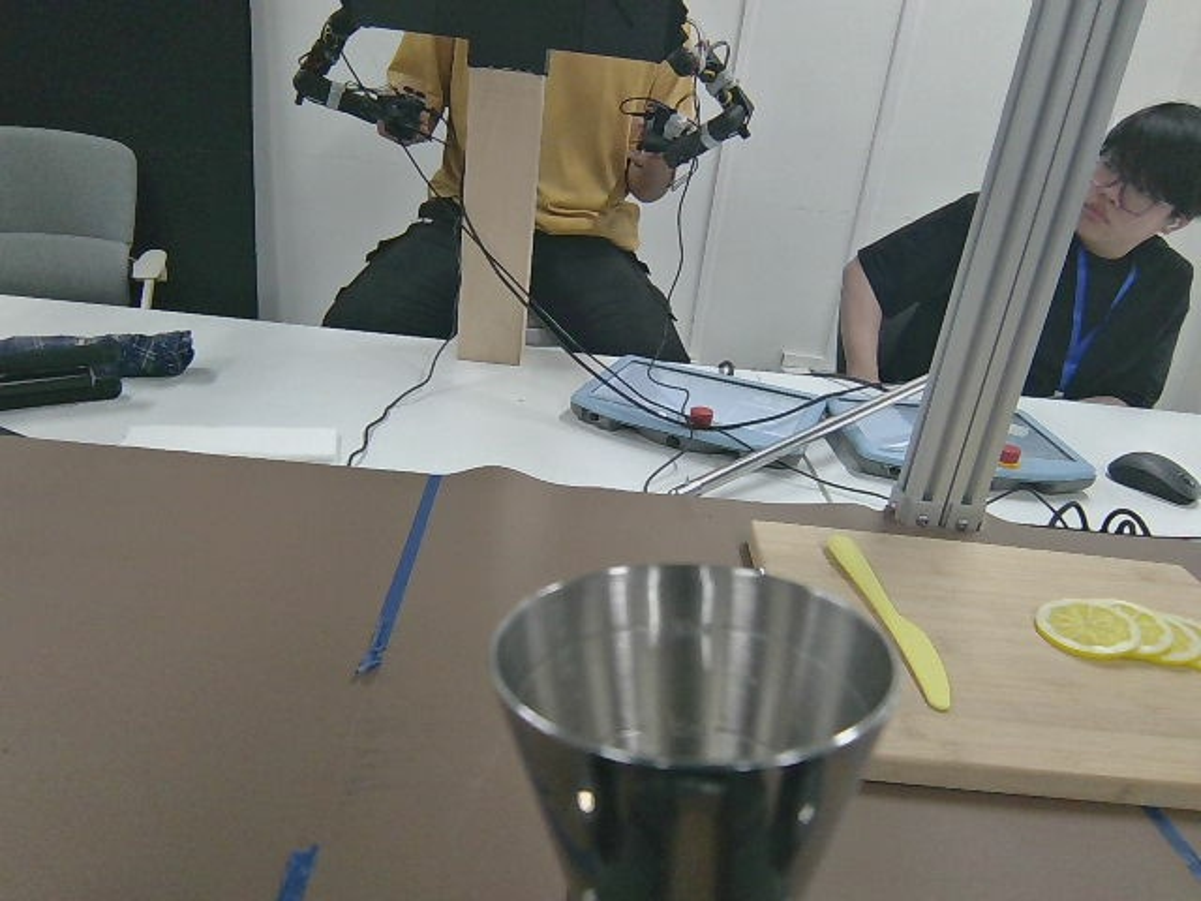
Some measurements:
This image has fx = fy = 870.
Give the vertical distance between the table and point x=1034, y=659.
approximately 1.6 centimeters

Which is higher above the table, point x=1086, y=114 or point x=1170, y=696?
point x=1086, y=114

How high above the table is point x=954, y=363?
approximately 13.8 centimeters

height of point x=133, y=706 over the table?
approximately 0.0 centimeters

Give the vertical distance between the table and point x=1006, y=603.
approximately 1.6 centimeters

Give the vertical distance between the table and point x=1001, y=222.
approximately 23.9 centimeters

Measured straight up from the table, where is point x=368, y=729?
approximately 0.0 centimeters

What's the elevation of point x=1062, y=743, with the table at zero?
approximately 1.6 centimeters

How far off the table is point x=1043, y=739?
approximately 1.6 centimeters

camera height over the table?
approximately 30.3 centimeters

